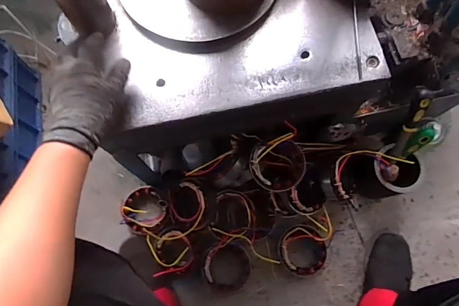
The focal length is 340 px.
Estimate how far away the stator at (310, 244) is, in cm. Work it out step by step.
Edge pixels: (303, 224), (303, 276)
Real size ≈ 12.8 cm
Size in the image = 276 - 224 = 52 px
Depth = focal length * real size / size in the image = 340 * 12.8 / 52 = 83.7 cm
